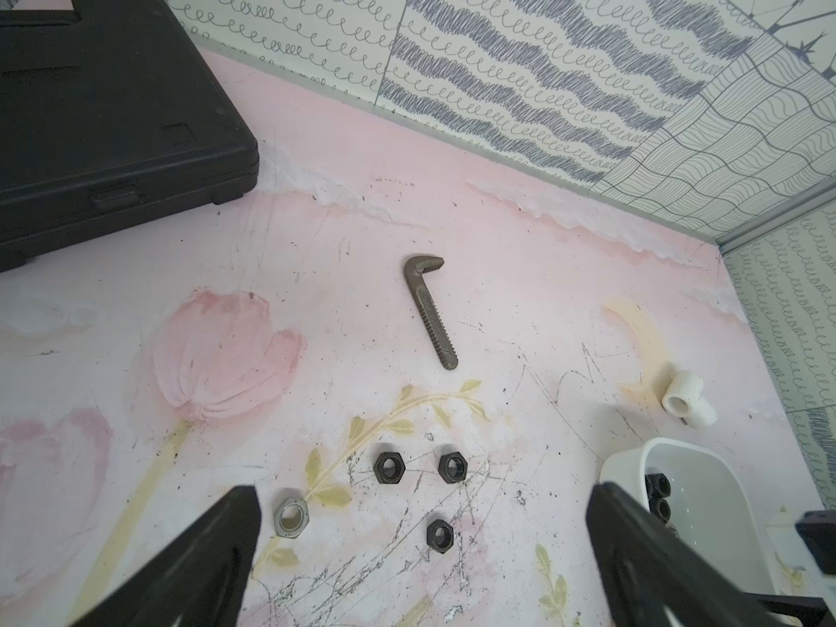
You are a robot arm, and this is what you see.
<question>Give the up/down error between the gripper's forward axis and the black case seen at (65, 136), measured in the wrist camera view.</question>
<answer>That's 7.6 cm up, gripper frame.</answer>
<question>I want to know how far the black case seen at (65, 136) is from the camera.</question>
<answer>About 27.3 cm.</answer>
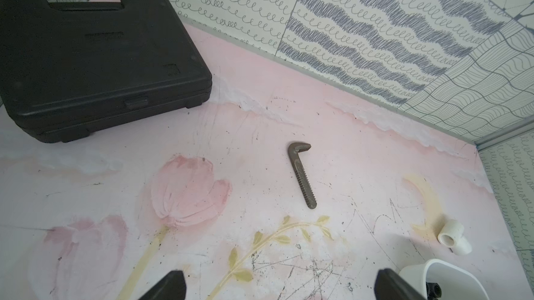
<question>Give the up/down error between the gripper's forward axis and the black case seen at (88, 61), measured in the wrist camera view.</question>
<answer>That's 8.3 cm up, gripper frame.</answer>
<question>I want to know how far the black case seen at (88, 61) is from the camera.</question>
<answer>About 28.8 cm.</answer>
